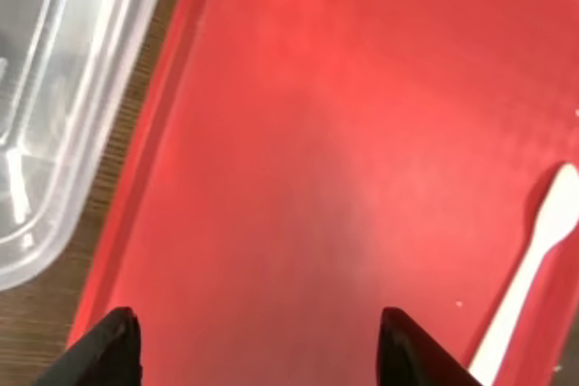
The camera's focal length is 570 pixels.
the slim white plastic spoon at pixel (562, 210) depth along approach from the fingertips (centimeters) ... 22.3
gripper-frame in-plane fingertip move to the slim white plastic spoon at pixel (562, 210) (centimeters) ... 18.4 right, then 12.3 down
